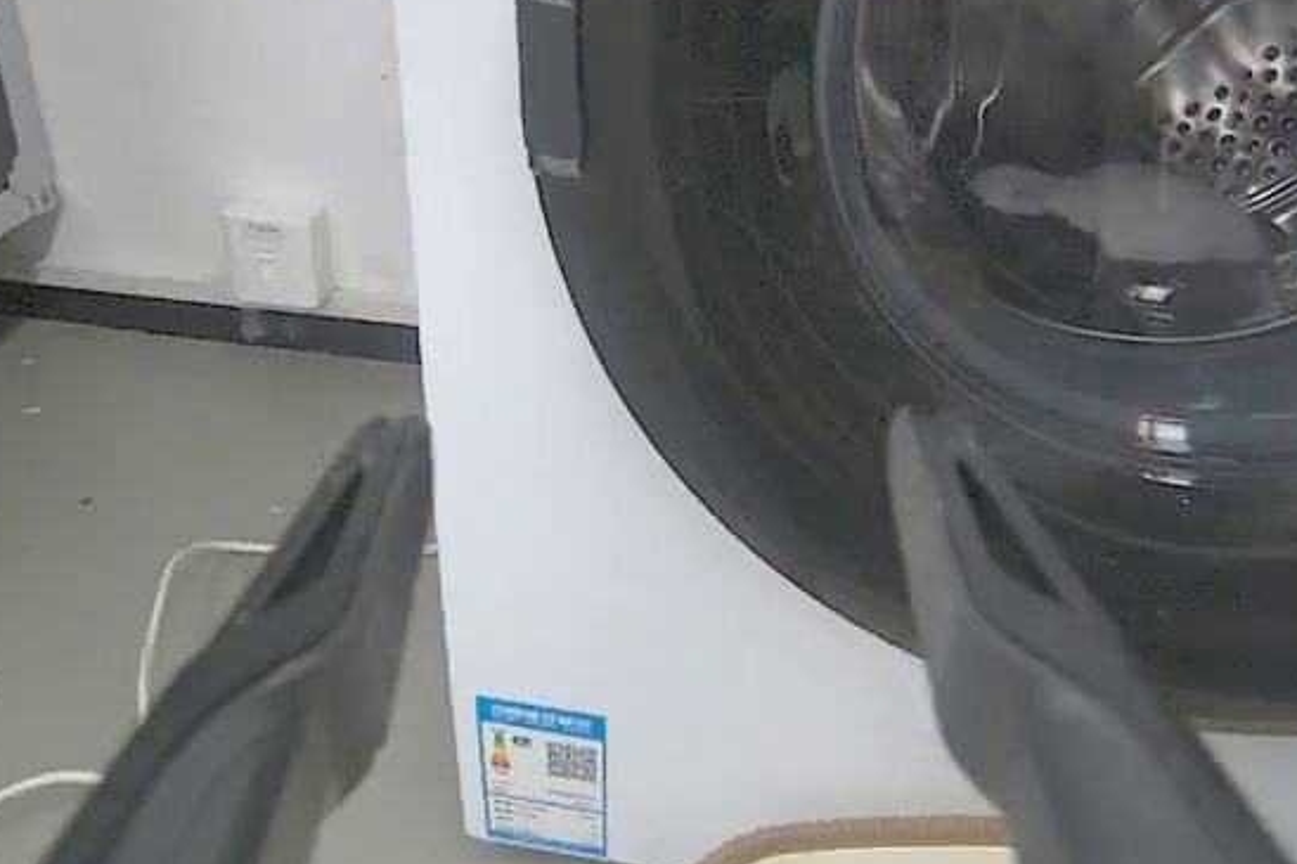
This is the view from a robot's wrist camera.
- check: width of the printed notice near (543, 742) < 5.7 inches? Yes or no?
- Yes
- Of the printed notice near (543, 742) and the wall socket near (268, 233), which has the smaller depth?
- The printed notice
